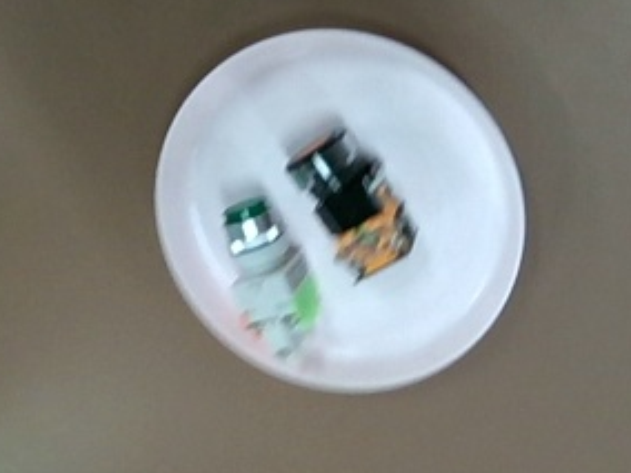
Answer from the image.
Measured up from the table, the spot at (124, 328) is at 0 mm.
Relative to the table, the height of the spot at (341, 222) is 29 mm.
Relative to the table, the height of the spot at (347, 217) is 28 mm.
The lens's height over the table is 399 mm.
